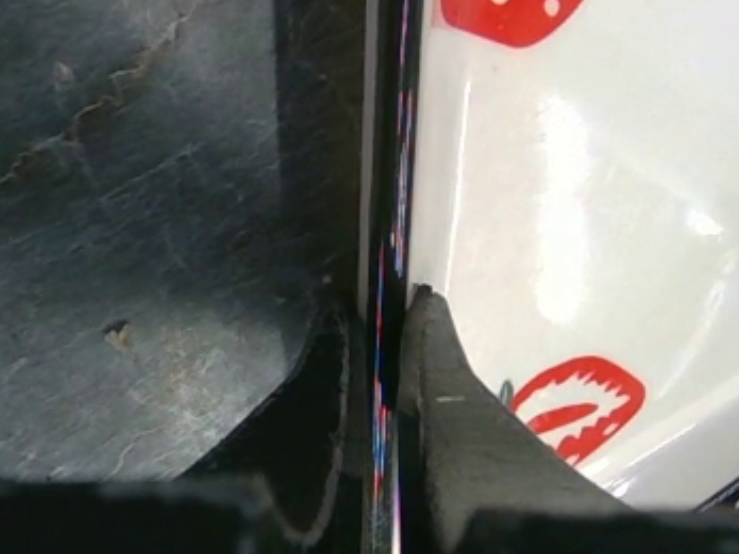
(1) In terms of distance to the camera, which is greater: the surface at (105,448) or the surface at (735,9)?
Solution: The surface at (735,9).
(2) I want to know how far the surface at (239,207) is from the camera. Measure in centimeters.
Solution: 12.9 cm.
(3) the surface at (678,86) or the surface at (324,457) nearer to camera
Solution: The surface at (324,457).
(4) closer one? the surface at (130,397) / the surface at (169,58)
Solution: The surface at (169,58).
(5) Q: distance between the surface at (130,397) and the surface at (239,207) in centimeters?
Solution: 3.4 cm.
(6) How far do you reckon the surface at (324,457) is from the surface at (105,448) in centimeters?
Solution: 6.8 cm.
